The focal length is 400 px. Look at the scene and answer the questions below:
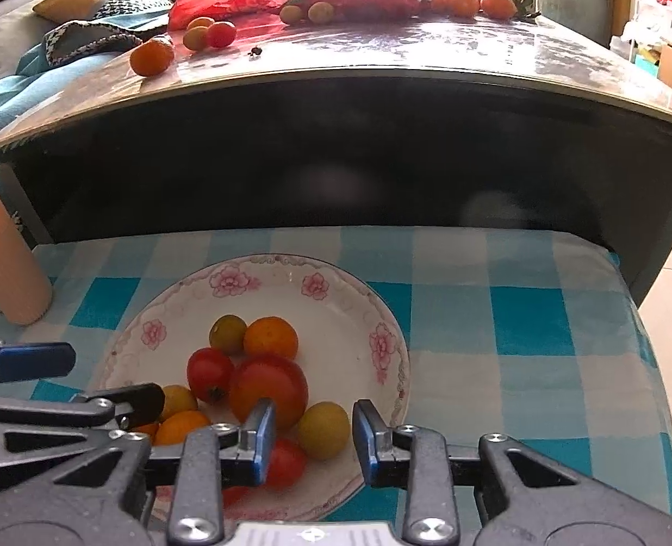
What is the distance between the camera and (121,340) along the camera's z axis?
23.2 centimetres

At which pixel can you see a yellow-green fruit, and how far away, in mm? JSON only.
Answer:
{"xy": [324, 430], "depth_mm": 187}

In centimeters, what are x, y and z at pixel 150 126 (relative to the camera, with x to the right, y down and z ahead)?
(-13.3, -11.0, 26.1)

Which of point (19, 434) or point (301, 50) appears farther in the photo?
point (301, 50)

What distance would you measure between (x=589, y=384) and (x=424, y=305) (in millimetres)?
124

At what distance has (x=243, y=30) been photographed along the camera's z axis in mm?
406

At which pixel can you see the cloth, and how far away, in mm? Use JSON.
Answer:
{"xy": [528, 318], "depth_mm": 251}

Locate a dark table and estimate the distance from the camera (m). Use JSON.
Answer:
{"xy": [365, 144], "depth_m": 0.263}

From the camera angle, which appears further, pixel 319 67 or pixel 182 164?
pixel 182 164

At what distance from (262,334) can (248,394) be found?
4.4 centimetres

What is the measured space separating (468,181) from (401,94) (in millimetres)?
83

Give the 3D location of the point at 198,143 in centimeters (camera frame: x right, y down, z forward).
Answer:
(-9.8, -9.6, 27.2)

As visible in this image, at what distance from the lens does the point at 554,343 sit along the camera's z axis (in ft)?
0.769

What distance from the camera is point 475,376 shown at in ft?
0.747

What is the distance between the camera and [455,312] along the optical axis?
26.1 centimetres

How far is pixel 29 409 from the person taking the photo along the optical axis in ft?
0.312

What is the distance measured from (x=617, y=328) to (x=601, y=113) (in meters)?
0.145

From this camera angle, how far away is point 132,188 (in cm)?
31.1

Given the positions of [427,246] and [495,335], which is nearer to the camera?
[495,335]

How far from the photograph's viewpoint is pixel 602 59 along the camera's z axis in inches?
11.05
